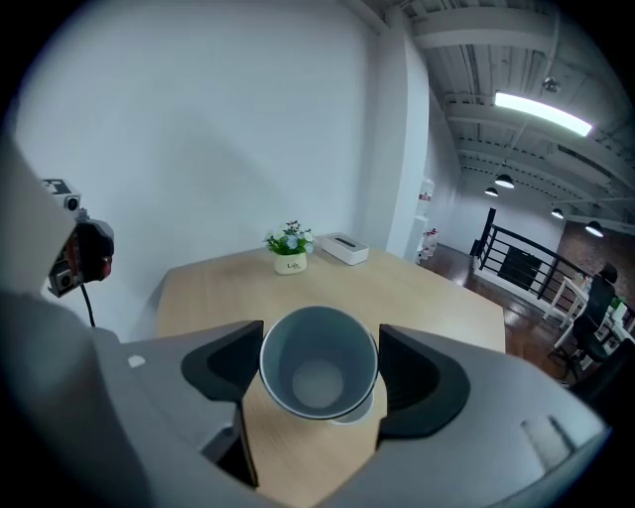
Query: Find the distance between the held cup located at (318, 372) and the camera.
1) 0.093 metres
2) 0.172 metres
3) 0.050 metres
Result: 1)
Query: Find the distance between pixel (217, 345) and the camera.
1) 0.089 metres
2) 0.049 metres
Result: 2)
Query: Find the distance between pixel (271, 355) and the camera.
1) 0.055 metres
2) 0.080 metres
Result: 2)
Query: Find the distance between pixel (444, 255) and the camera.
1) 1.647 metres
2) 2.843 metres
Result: 2)
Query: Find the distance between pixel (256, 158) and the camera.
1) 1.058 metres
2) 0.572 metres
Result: 2)
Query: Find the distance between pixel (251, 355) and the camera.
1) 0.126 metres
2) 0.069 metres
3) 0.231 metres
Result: 2)
